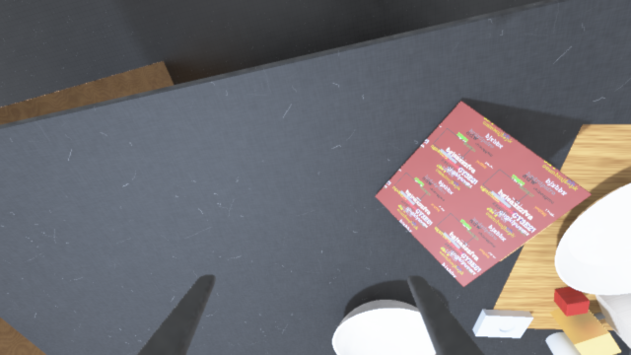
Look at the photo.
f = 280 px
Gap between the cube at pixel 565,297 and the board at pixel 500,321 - 4.0 centimetres
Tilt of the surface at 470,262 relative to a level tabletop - 41°
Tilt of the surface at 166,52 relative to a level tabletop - 0°
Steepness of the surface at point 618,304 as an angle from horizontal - 90°
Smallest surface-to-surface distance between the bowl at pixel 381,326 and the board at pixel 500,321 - 8.5 centimetres
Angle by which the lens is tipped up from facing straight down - 30°
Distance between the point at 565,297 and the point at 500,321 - 10.1 centimetres
